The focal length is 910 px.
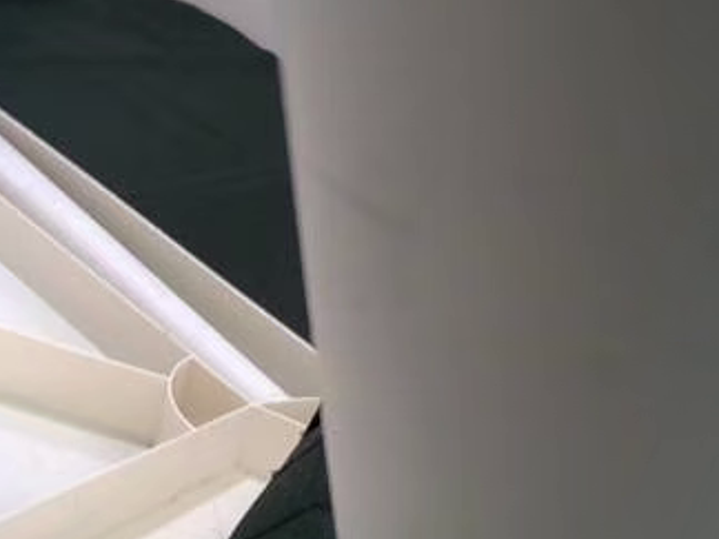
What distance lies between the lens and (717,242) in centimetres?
4.3

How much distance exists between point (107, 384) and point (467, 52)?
350mm

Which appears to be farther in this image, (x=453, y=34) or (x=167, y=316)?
(x=167, y=316)

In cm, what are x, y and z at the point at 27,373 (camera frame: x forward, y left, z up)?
(37.6, 12.8, -4.1)

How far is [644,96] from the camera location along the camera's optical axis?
4.2cm

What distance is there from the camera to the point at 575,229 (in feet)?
0.148

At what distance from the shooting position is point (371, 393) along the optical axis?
5.7 centimetres

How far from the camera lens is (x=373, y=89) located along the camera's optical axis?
0.048 meters

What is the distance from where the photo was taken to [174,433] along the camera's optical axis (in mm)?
363

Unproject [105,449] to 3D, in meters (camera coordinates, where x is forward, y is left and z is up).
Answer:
(0.365, 0.096, -0.069)

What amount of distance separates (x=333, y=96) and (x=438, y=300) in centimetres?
1.3

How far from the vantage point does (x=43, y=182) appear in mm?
470

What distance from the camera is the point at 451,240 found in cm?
4.8

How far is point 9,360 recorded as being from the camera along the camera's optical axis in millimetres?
376

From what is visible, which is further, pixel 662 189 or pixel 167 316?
pixel 167 316

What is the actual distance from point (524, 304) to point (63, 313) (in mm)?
395

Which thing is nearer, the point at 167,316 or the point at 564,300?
the point at 564,300

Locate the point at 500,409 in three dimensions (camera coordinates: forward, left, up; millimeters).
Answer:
(50, -8, -8)

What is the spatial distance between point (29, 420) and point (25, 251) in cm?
10.3

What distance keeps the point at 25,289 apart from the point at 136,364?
0.066 metres
